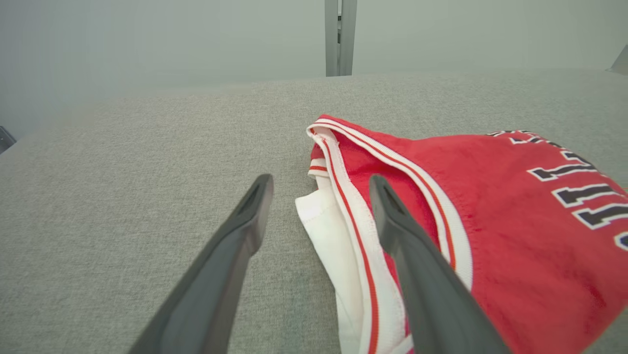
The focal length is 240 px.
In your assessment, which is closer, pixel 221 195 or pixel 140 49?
pixel 221 195

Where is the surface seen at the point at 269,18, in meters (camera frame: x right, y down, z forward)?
(-0.108, -0.359, 0.566)

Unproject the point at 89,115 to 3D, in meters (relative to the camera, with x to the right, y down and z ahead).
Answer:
(-0.316, -0.073, 0.319)

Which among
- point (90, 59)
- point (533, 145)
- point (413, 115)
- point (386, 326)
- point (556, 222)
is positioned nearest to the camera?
point (386, 326)

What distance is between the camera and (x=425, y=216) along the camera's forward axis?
0.486 ft

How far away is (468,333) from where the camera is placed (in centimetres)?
5.1

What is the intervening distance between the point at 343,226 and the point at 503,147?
0.445 feet

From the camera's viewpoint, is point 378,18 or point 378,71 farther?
point 378,71

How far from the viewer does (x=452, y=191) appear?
15.5cm

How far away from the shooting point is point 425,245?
71mm

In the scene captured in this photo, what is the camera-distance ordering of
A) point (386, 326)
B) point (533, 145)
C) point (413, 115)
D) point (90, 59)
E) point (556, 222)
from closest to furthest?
point (386, 326), point (556, 222), point (533, 145), point (413, 115), point (90, 59)

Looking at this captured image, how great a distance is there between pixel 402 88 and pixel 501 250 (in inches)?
9.85

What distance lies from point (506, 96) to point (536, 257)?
0.846 feet

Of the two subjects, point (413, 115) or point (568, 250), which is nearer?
point (568, 250)

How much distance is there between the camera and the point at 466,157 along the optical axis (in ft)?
0.570

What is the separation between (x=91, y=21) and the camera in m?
0.510

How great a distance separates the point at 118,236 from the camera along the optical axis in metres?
0.169

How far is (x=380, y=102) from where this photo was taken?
29.5 centimetres

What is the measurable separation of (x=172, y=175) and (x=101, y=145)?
0.402 ft

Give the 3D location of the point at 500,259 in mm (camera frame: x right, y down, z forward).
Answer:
(104, 51, 130)

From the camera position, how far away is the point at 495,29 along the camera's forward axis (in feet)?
2.110

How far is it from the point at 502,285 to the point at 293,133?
0.667 feet

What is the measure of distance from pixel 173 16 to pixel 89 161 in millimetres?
462
